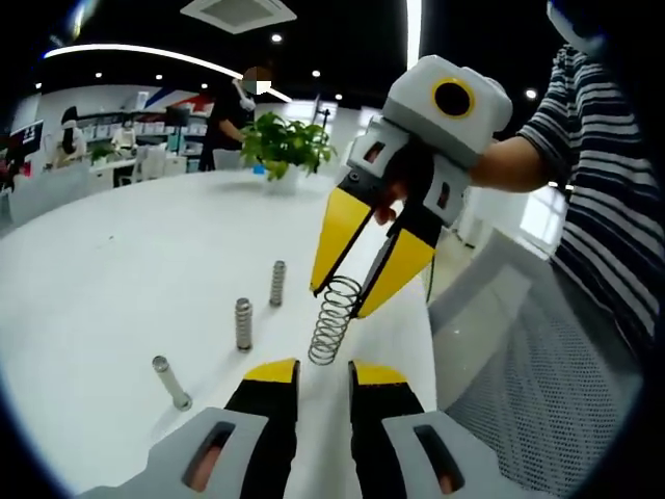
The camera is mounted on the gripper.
Query: Which is farther out, the bare pin near (168, 381) or pixel (281, 133)?
Result: pixel (281, 133)
Query: Which has more distance from the camera: pixel (500, 199) or pixel (280, 338)?
Result: pixel (500, 199)
Query: Given pixel (504, 237) and pixel (452, 285), return the one closer to the camera.
Result: pixel (504, 237)
Query: At what distance from the camera does pixel (384, 161) appear? Report lengths in m. Just the number.
Result: 0.119
Query: Give me the depth of pixel (229, 228). Report lengths in m. Just the number.
Result: 0.436
Query: What is the Euclidean distance between pixel (280, 338) and the bare pin near (168, 381)? Report lengths in m. Just the number.
Result: 0.127
